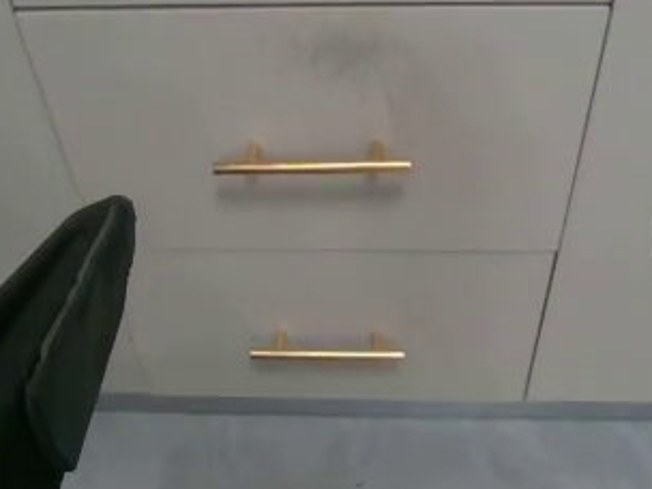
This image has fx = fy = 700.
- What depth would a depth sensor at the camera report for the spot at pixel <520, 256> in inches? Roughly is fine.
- The spot at pixel <520, 256> sits about 26 inches away.
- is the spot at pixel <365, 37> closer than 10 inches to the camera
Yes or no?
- No.
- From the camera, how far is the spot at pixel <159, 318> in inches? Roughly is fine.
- It's roughly 29 inches from the lens.
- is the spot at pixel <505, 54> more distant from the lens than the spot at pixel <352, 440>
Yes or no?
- No.
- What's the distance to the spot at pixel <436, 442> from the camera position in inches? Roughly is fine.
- I'd say 32 inches.
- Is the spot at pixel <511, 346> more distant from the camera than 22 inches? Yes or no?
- Yes.
